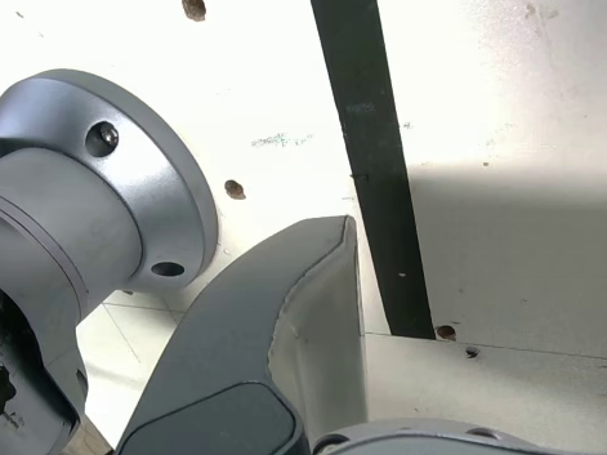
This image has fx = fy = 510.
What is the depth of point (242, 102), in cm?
17.5
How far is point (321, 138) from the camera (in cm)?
17.3
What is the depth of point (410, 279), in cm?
19.8
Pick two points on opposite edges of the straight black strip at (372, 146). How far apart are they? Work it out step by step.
Physical size ≈ 1.8 cm
Endpoints: (348, 152), (400, 141)
Apparent size = sqrt((400 - 348)^2 + (152 - 141)^2) = 53 px
